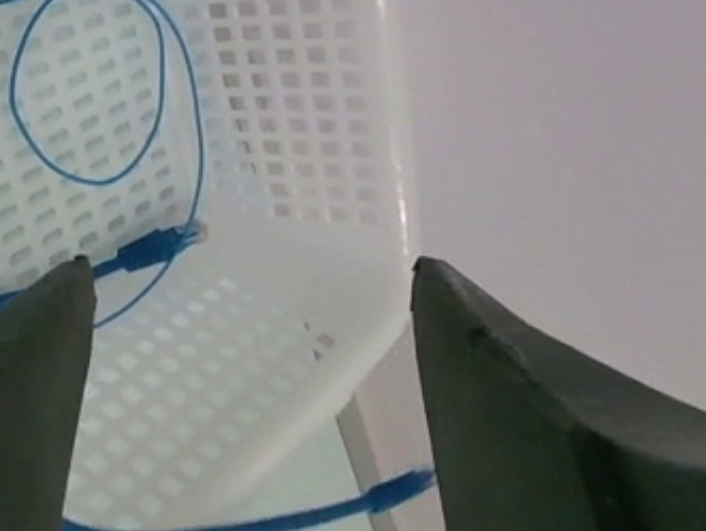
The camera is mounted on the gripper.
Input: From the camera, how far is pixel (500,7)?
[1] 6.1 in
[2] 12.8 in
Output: 2
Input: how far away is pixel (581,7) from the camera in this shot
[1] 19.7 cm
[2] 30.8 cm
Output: 2
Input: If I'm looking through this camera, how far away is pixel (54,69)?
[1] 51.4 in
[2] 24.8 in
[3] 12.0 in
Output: 3
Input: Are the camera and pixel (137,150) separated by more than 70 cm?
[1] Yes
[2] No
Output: 2
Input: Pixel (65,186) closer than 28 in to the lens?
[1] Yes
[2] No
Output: 1
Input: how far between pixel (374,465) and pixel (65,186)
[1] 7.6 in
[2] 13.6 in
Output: 2
